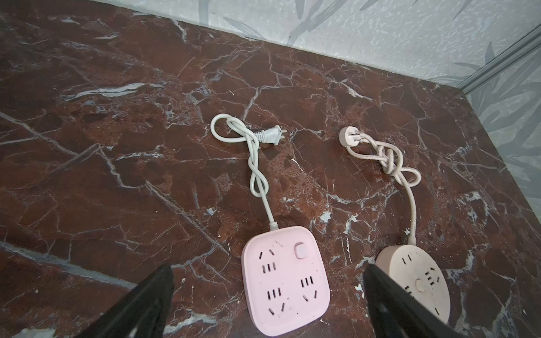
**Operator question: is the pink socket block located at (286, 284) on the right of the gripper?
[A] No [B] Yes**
[B] Yes

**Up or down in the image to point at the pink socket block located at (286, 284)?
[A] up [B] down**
[B] down

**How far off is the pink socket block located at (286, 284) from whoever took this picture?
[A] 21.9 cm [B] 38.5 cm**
[A] 21.9 cm

